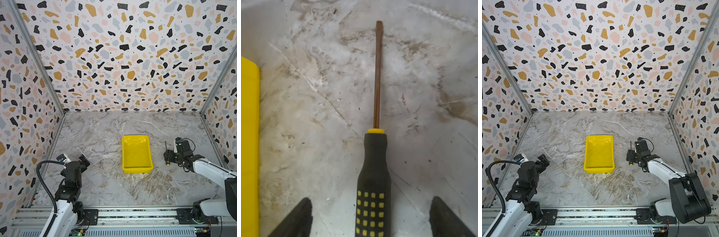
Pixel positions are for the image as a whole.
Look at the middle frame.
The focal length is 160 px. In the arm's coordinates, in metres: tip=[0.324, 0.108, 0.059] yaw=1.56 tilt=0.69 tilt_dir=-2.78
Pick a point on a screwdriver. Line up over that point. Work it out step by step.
Screwdriver: at (373, 170)
Spot straight below the gripper: (378, 194)
Gap right in the image ~ -0.004 m
Gap up in the image ~ 0.014 m
Image right, in the arm's axes = (cos(yaw), sin(yaw)) = (cos(1.56), sin(1.56)) = (0.011, 1.000)
Image up, in the arm's axes = (-sin(yaw), cos(yaw)) = (-1.000, 0.011)
Move = gap right * image right + gap up * image up = -0.004 * (0.011, 1.000) + 0.014 * (-1.000, 0.011) = (-0.014, -0.004) m
New position = tip + move = (0.324, 0.108) + (-0.014, -0.004) = (0.310, 0.104) m
Length of the move = sqrt((-0.014)**2 + (-0.004)**2) = 0.015 m
Lined up before the move (within 0.02 m)? 0.015 < 0.02, so yes
